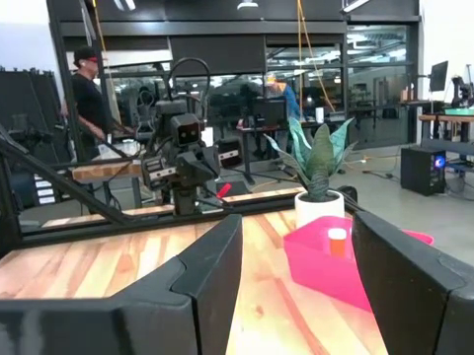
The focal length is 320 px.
lateral gap from the fingertips to the pink bin near <322, 271> (millimeters) = 54 right
end effector approach offset of the pink bin near <322, 271> (millimeters) = 267
